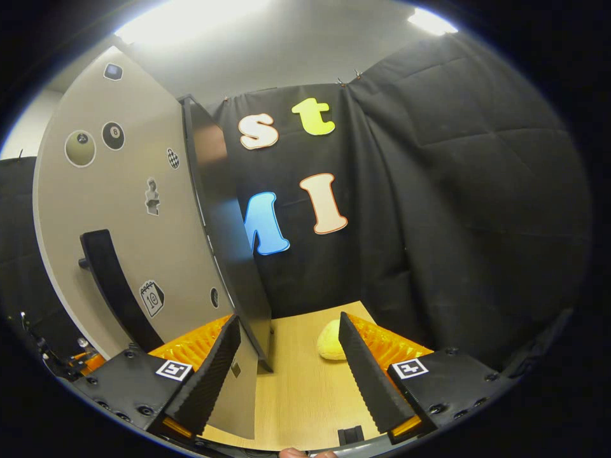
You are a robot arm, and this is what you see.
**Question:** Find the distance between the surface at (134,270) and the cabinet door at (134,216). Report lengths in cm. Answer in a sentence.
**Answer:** The distance separating the surface at (134,270) and the cabinet door at (134,216) is roughly 7.1 cm.

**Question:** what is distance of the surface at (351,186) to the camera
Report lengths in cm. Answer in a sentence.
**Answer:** From where the picture was taken, the surface at (351,186) is about 91.7 cm away.

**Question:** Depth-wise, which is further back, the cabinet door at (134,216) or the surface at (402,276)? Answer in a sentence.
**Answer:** Ranking the cabinet door at (134,216) and the surface at (402,276) by depth, the farther comes out as the surface at (402,276).

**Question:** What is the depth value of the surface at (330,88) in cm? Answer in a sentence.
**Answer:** Seen from the camera, the surface at (330,88) lies at a depth of 89.7 cm.

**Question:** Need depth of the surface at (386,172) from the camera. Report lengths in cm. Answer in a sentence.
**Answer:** Measured from the camera, the surface at (386,172) is 83.2 cm away.

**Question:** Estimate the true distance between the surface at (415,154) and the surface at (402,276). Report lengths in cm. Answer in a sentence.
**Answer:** From the surface at (415,154) to the surface at (402,276) it is 59.7 cm.

